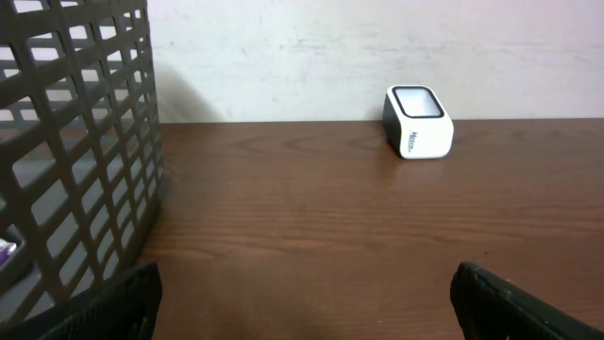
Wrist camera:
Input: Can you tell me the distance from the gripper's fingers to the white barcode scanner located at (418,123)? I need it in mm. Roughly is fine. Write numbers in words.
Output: four hundred twenty-seven millimetres
